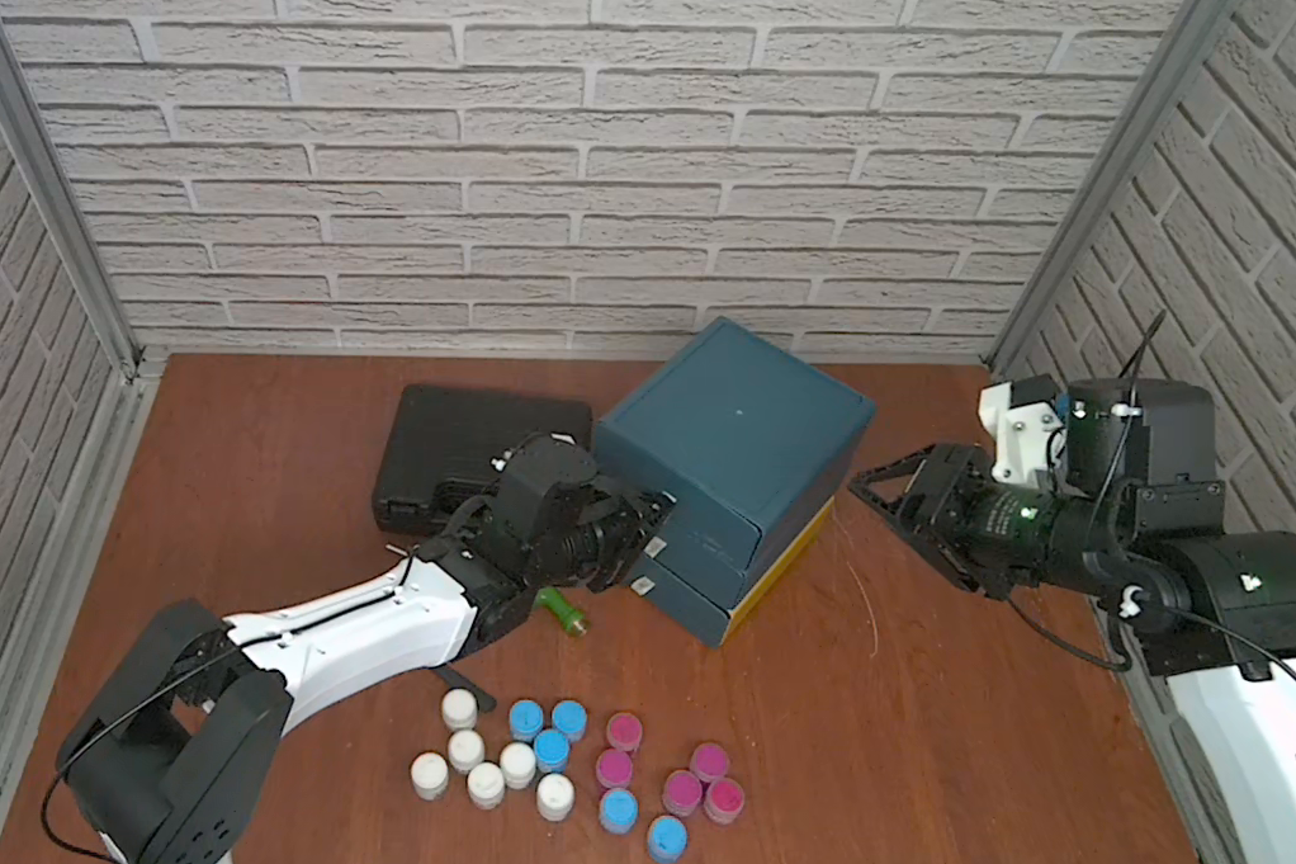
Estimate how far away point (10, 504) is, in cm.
100.2
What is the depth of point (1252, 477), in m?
0.841
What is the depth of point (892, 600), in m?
1.005
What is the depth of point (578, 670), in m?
0.956
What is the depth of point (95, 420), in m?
1.209
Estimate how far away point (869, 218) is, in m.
1.106
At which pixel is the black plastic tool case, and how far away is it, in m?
(422, 433), 1.088 m
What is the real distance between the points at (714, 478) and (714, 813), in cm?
30.9
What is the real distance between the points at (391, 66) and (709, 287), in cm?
47.7
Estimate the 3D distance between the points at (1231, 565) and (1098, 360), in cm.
73.3
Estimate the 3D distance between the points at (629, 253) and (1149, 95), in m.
0.563
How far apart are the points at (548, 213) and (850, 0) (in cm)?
38.6
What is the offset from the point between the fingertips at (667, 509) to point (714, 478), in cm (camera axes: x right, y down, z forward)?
4.0, -2.9, -1.8
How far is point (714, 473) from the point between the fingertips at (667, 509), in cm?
5.4
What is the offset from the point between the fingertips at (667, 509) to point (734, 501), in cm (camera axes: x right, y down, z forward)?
5.2, -1.0, -4.2
